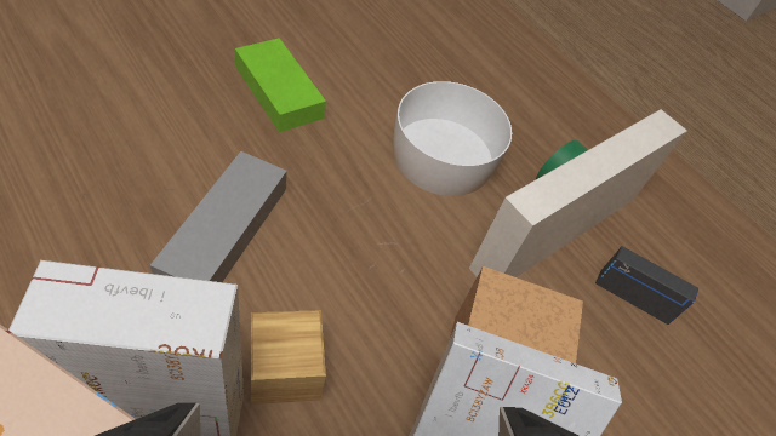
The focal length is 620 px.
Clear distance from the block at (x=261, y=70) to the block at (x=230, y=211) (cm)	4.8 centimetres
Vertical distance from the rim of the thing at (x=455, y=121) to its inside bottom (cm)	3.7 centimetres
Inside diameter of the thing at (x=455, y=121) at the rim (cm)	8.7 centimetres
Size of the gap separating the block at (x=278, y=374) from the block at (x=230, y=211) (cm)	3.8 centimetres
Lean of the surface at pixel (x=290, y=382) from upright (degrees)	2 degrees
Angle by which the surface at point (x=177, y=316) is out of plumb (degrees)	90 degrees
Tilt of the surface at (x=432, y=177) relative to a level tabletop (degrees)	85 degrees
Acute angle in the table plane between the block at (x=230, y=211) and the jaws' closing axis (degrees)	69 degrees
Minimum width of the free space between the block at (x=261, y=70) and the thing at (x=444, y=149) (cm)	5.7 centimetres
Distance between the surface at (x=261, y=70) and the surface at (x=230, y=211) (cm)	14.3 centimetres
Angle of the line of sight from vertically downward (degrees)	38 degrees
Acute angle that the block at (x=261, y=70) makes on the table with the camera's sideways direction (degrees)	58 degrees
